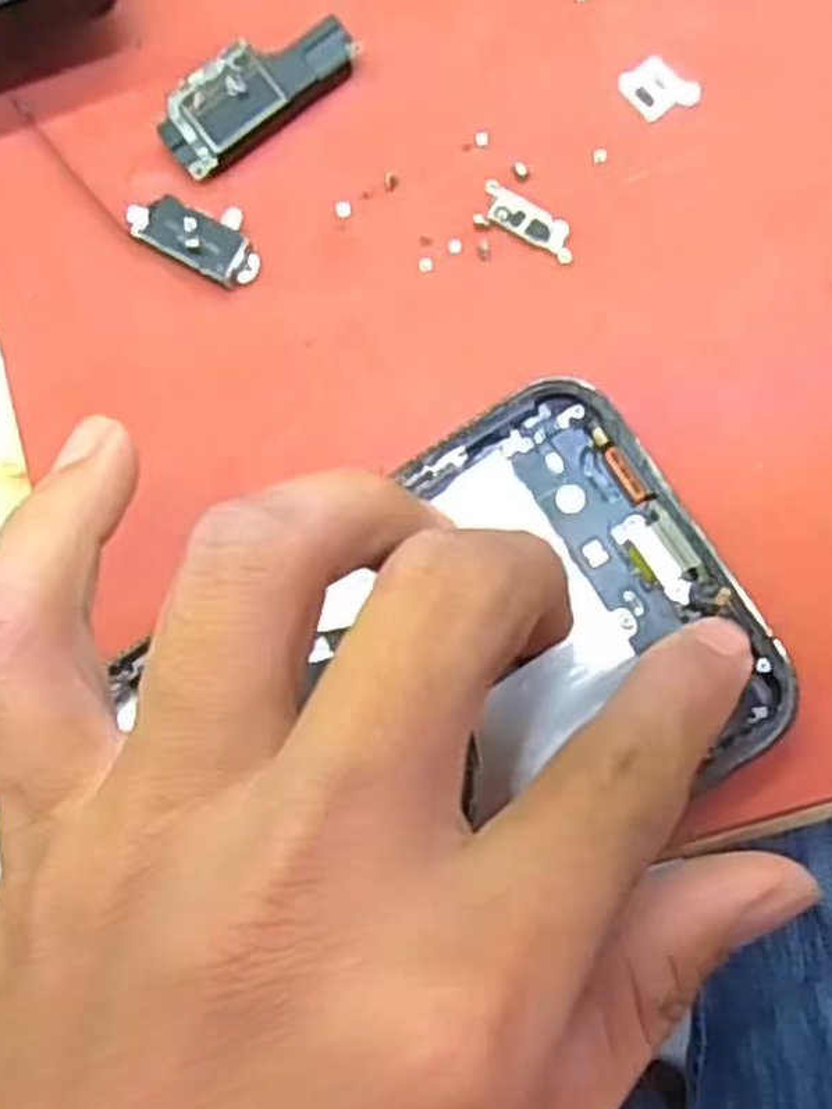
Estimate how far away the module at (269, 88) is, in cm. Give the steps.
Opposite edges: (168, 152), (342, 22)
True span ~ 4.2 cm
Span in the image = sqrt((342 - 168)**2 + (152 - 22)**2) = 217 px
Focal length ~ 990 px
Depth = focal length * true span / span in the image = 990 * 4.2 / 217 = 19.2 cm
